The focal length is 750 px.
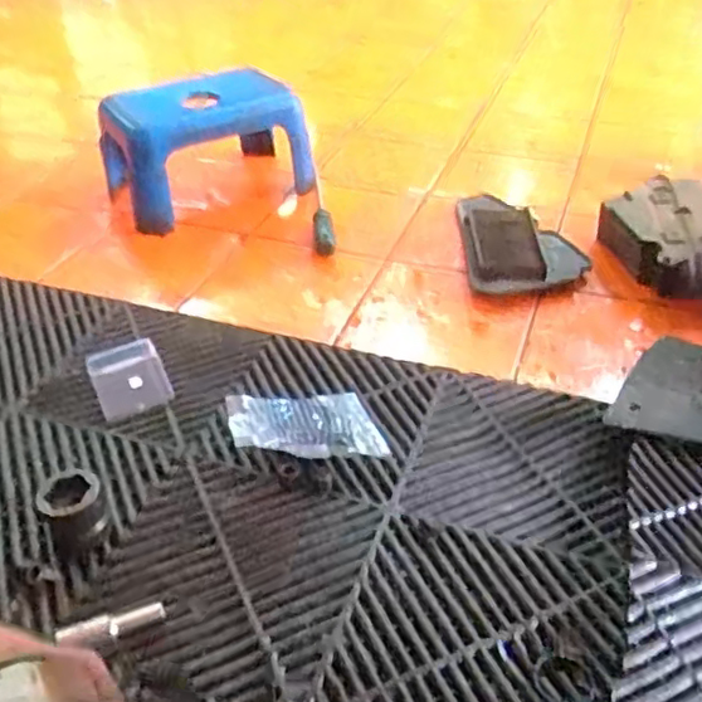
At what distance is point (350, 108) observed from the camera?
1.636m

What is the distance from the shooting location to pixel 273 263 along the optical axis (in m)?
0.994

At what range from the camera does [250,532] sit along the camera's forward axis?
632mm

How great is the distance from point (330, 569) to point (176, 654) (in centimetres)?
13.2

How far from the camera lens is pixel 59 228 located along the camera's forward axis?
1.129m

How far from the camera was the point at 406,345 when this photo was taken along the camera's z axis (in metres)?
0.853

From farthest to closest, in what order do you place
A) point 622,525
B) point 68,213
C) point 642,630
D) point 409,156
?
point 409,156, point 68,213, point 622,525, point 642,630

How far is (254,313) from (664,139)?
94.9 centimetres

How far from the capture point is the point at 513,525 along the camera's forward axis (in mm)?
631

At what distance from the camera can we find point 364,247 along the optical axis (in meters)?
1.046

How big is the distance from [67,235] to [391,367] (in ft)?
1.955

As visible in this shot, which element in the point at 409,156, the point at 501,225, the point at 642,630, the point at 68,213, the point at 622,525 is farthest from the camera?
the point at 409,156

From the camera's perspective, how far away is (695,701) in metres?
0.504

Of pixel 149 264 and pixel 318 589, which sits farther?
pixel 149 264

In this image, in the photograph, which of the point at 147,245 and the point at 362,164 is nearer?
the point at 147,245

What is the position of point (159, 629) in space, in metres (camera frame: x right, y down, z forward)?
(-0.143, 0.208, 0.557)

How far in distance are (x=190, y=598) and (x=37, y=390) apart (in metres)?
0.328

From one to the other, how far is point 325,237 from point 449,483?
448mm

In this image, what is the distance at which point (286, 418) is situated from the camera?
706 millimetres

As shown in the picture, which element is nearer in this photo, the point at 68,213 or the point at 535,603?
the point at 535,603

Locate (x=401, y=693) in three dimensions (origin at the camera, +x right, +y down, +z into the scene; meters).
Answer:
(0.035, 0.237, 0.517)

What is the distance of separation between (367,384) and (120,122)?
54.3 centimetres

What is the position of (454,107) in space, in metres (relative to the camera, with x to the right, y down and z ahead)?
(0.205, -0.480, 1.472)
